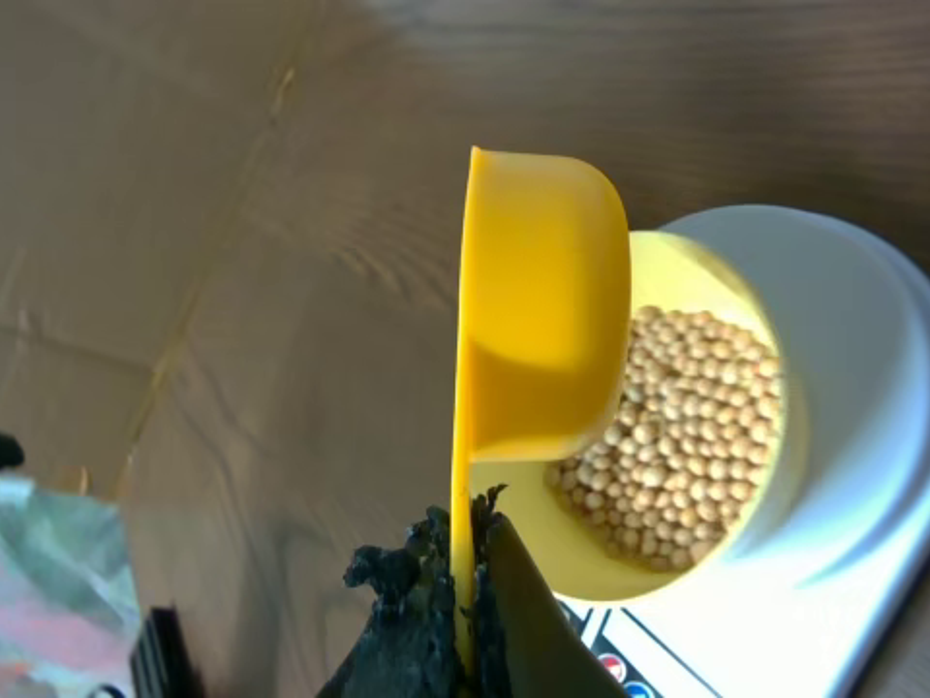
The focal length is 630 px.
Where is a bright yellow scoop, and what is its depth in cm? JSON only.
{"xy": [547, 243], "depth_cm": 10.4}
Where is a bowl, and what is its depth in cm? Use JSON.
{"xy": [684, 280], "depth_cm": 21.1}
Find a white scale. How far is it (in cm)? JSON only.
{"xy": [766, 631], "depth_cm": 19.6}
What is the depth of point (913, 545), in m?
0.177
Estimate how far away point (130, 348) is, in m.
0.867
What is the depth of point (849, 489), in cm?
17.9
